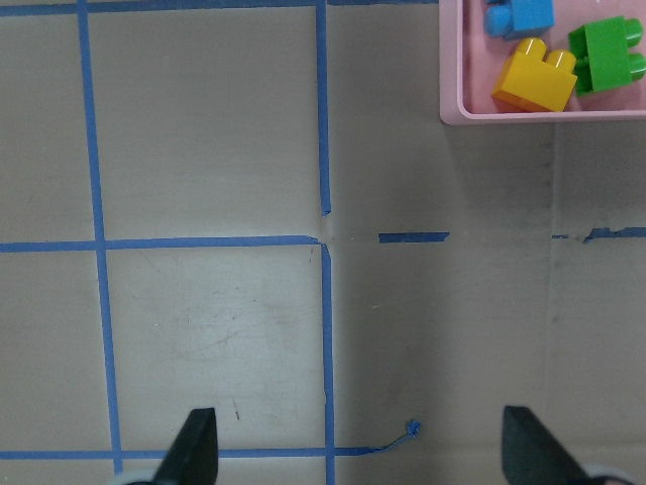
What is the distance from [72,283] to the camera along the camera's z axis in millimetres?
504

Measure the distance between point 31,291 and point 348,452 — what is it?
39.1 cm

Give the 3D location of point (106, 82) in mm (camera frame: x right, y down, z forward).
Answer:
(-226, -163, 478)

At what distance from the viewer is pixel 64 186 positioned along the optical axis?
491 millimetres

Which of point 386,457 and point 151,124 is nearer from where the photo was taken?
point 151,124

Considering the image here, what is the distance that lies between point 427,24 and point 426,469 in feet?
1.566

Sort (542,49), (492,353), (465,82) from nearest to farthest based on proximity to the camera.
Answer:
(542,49), (465,82), (492,353)

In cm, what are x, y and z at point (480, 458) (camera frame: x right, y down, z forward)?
(17.2, 24.3, 52.3)

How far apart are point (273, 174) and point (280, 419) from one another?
271mm

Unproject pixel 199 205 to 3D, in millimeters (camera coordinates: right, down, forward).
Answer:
(-135, -38, 492)

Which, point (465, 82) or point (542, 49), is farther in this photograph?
point (465, 82)

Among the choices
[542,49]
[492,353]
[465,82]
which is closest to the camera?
[542,49]

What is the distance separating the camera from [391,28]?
18.40 inches

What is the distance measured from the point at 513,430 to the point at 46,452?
1.879ft

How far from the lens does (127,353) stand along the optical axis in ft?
1.684

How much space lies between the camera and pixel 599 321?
503 millimetres

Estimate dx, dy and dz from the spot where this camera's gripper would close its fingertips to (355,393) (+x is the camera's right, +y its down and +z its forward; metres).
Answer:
(0.019, 0.109, 0.355)

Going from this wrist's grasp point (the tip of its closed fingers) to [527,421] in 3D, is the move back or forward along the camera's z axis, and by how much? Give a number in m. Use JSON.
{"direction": "back", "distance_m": 0.028}

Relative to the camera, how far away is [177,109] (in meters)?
0.480

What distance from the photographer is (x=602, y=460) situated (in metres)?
0.522

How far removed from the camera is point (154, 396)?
1.703 feet

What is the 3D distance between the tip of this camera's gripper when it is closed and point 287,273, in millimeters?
345

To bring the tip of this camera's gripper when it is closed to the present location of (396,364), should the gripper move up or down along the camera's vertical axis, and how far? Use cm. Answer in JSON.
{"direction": "down", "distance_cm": 7.6}

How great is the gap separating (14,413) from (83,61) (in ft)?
1.297

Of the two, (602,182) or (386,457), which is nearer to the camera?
(602,182)

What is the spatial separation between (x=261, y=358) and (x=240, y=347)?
26mm

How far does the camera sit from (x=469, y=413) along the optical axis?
517 millimetres
